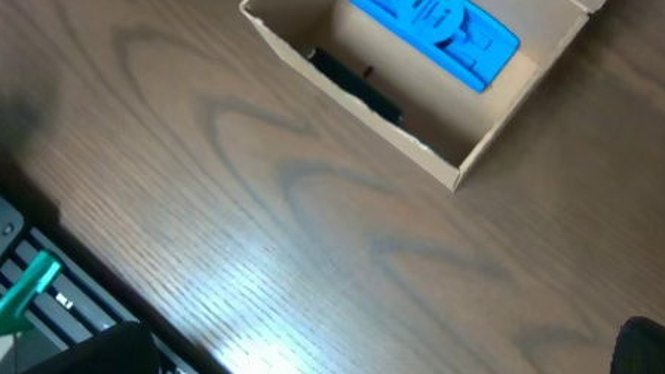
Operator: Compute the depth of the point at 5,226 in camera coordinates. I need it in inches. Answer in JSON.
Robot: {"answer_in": 17.0}
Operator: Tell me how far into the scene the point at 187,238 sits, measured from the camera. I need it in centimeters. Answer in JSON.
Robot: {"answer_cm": 42.7}
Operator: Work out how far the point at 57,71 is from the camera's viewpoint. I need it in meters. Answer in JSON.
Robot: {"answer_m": 0.472}
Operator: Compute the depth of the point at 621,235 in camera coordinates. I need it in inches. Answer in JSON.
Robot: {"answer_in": 14.1}
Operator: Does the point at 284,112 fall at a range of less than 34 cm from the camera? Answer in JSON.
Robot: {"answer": false}
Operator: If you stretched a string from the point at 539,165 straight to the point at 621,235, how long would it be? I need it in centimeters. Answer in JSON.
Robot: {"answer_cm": 8.4}
